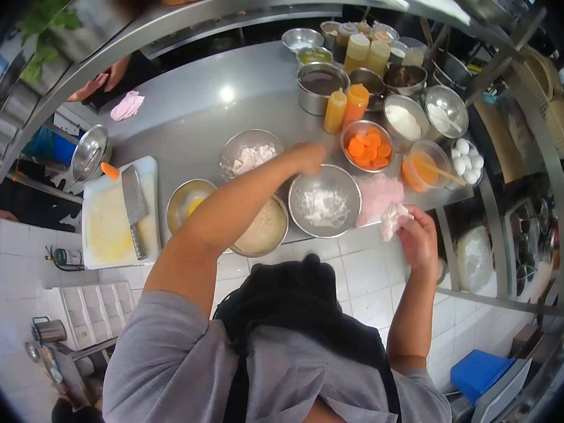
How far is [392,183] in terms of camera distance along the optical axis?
544 millimetres

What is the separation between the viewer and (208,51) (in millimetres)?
1583

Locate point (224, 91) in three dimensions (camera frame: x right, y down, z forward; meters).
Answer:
(-0.209, -0.434, 0.681)

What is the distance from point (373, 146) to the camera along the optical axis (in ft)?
1.821

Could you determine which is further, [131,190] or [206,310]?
[131,190]

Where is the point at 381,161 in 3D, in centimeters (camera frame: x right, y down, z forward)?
(27.6, -13.8, 54.4)

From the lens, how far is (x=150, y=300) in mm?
191

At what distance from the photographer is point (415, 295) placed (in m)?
0.339

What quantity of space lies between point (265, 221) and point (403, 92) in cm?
56.5

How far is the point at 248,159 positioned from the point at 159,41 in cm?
150.6

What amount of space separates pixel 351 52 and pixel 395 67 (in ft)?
0.506

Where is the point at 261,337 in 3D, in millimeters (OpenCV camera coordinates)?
(-27, 171, 258)

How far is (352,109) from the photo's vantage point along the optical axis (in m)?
0.504

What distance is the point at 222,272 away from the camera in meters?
1.350

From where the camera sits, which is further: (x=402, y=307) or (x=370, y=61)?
(x=370, y=61)

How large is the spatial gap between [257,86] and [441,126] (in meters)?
0.659

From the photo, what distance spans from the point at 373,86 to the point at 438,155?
1.021ft

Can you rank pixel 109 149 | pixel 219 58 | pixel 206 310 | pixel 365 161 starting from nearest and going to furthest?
pixel 206 310 < pixel 365 161 < pixel 109 149 < pixel 219 58

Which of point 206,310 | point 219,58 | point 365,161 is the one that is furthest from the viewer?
point 219,58

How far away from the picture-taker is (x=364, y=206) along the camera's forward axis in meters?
0.541

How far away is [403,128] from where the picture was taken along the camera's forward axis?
584 mm

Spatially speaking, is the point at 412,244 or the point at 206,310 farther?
the point at 412,244

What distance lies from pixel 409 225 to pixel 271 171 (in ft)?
0.855
